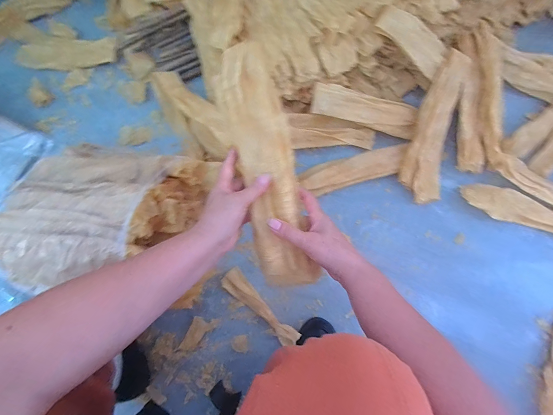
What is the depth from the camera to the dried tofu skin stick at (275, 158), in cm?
37.9
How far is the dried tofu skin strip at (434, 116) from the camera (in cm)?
62.6
